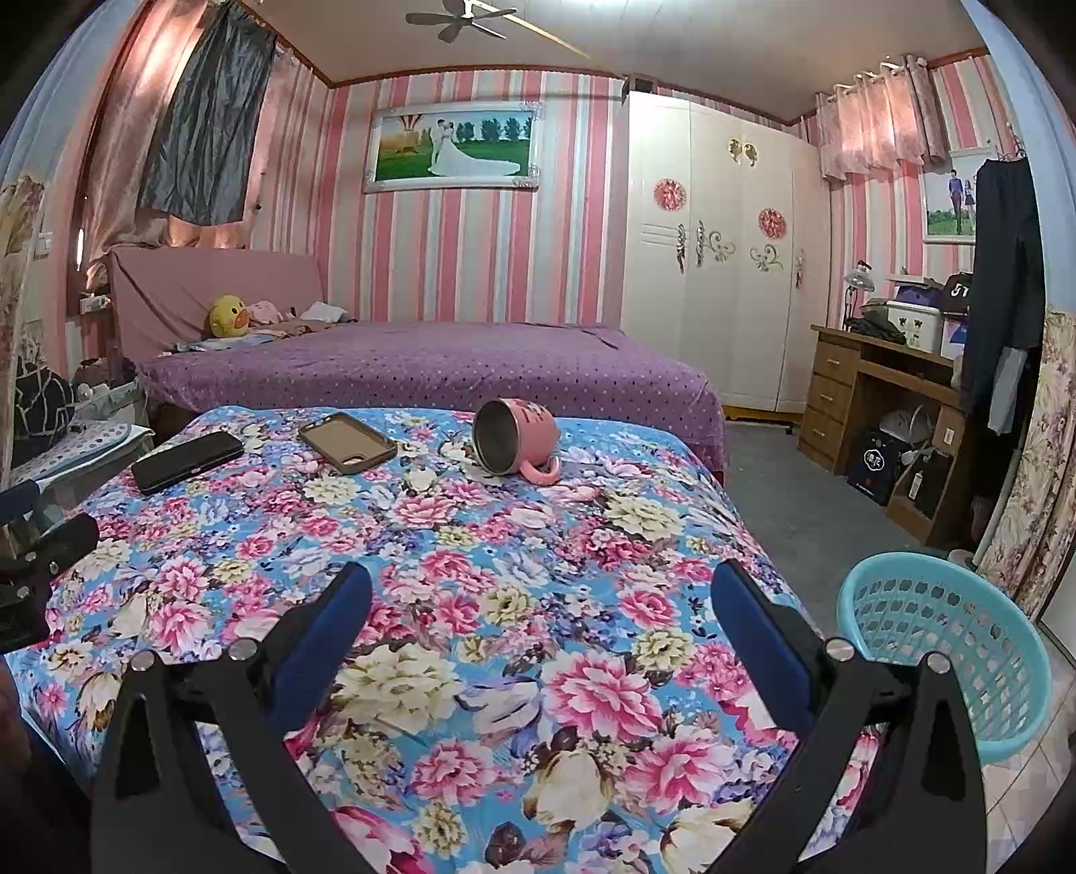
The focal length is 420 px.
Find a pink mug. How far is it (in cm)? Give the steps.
Pixel: (514, 438)
Edges: (472, 429), (555, 448)
Apparent size = √((555 − 472)² + (448 − 429)²) = 85 px
Physical size ≈ 9.4 cm
Depth = focal length × physical size ÷ apparent size = 420 × 9.4 ÷ 85 = 46.4 cm
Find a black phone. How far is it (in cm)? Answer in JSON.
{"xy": [186, 461], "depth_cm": 35.9}
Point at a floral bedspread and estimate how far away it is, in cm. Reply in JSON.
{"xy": [470, 572], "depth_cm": 27.6}
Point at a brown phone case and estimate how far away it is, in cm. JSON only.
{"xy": [346, 441], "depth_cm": 47.2}
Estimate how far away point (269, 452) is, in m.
0.432
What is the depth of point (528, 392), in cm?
110.5
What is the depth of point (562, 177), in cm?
261.2
